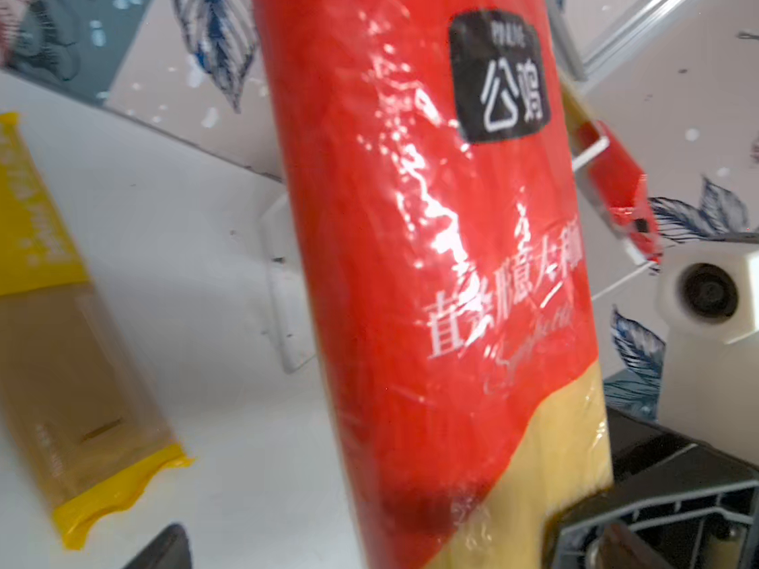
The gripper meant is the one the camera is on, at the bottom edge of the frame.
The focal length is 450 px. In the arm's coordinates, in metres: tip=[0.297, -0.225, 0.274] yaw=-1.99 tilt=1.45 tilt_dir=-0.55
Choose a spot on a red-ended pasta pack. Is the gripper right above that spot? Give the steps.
Red-ended pasta pack: pixel (401, 10)
Where the gripper would land: below the image
Offset right in the image ≈ -0.058 m
Offset up in the image ≈ 0.052 m
Image right, in the arm's axes = (cos(yaw), sin(yaw)) = (cos(-1.99), sin(-1.99)) = (-0.407, -0.913)
Image up, in the arm's axes = (-sin(yaw), cos(yaw)) = (0.913, -0.407)
Move = offset right × image right + offset up × image up = -0.058 × (-0.407, -0.913) + 0.052 × (0.913, -0.407) = (0.071, 0.032) m
Target = tip + move = (0.297, -0.225) + (0.071, 0.032) = (0.368, -0.193) m
Length of the move = √(0.071² + 0.032²) = 0.078 m
Lined up (within 0.02 m)? 0.078 ≥ 0.02, so no
